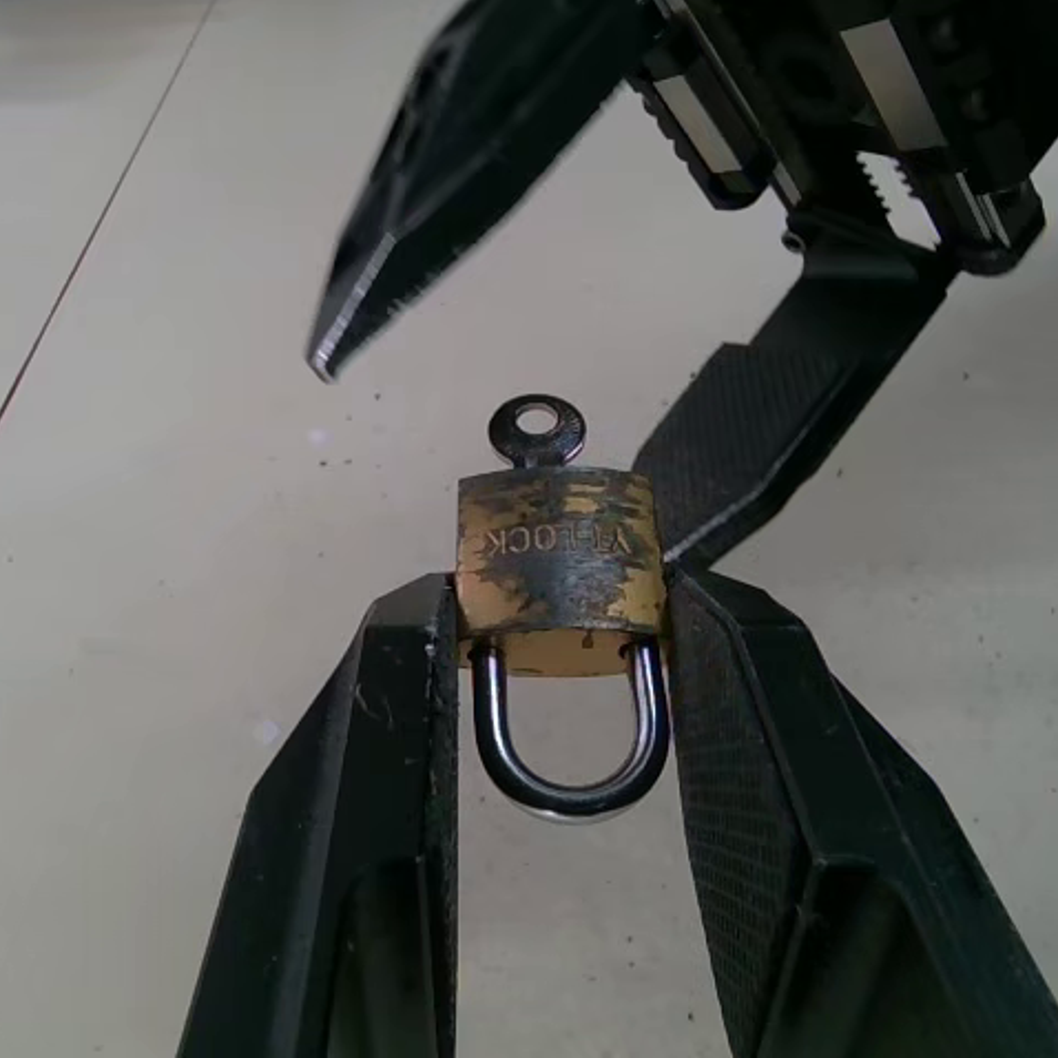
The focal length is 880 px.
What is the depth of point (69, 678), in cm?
19.5
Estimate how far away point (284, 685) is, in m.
0.19
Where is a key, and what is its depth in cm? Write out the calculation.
Location: (538, 432)
Edges: (488, 431), (585, 431)
Apparent size = 585 - 488 = 97 px
Real size ≈ 1.2 cm
Depth = focal length × real size / apparent size = 880 × 1.2 / 97 = 10.9 cm
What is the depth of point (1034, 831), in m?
0.16
